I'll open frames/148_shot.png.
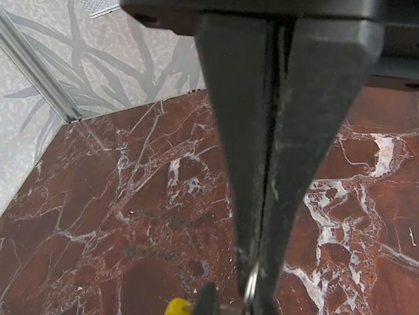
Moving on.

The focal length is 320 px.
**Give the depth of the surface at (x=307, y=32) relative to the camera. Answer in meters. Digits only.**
0.071

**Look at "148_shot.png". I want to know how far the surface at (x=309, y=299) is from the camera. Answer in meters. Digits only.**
0.308

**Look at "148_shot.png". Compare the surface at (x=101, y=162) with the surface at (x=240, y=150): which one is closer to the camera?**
surface at (x=240, y=150)

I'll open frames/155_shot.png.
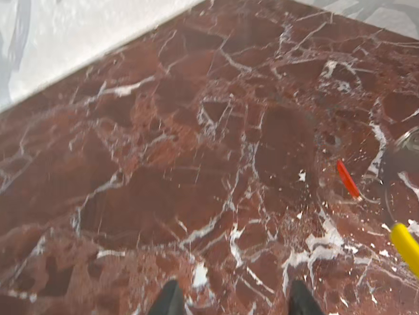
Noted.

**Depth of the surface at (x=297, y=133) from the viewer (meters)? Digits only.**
0.426

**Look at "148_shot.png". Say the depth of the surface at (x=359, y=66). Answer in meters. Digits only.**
0.069

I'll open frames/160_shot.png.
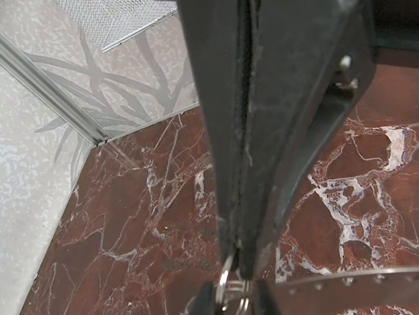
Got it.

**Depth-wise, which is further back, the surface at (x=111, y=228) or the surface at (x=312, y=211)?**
surface at (x=111, y=228)

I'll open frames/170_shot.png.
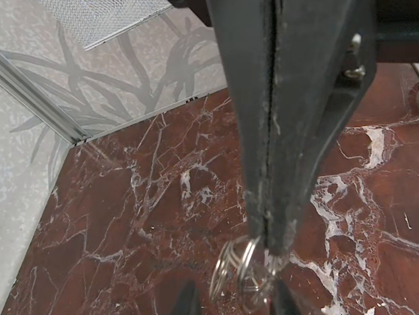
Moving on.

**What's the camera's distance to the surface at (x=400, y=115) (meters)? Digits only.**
0.403

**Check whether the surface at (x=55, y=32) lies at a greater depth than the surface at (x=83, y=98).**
No.

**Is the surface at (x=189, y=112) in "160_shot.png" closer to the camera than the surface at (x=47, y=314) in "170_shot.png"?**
No.

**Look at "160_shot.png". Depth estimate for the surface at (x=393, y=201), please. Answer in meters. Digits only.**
0.345

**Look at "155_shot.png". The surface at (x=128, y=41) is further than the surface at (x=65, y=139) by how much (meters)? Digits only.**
0.150

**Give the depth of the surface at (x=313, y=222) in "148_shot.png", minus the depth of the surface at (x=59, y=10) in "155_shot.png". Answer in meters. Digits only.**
-0.161

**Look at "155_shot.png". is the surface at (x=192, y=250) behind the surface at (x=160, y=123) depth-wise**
No.

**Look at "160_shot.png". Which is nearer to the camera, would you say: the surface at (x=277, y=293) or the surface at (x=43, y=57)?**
surface at (x=277, y=293)

